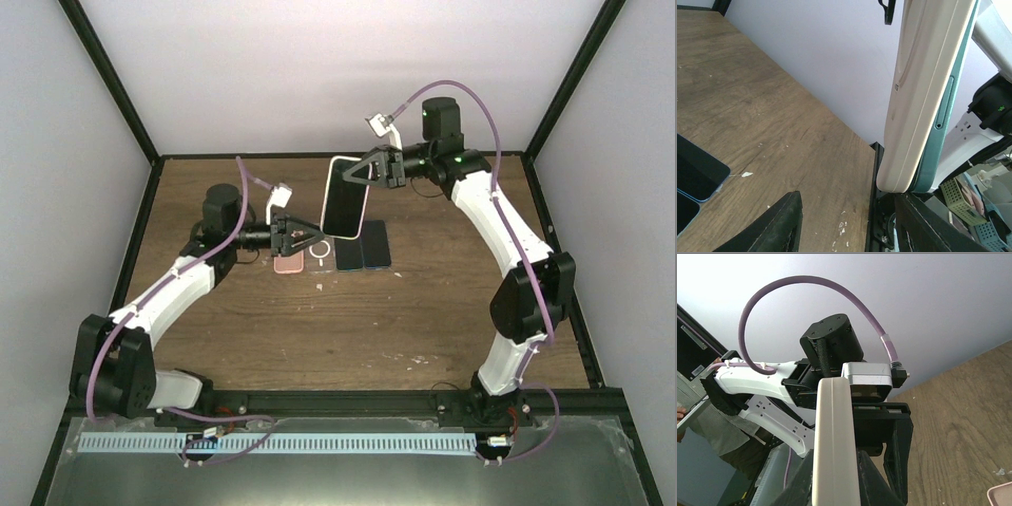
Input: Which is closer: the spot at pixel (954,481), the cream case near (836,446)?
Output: The cream case near (836,446)
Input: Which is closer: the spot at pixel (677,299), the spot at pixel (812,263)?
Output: The spot at pixel (812,263)
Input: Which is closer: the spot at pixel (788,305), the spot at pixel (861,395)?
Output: The spot at pixel (861,395)
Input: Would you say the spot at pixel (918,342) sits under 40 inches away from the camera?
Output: Yes
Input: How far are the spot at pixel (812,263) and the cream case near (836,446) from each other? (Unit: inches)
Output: Approx. 25.7 inches
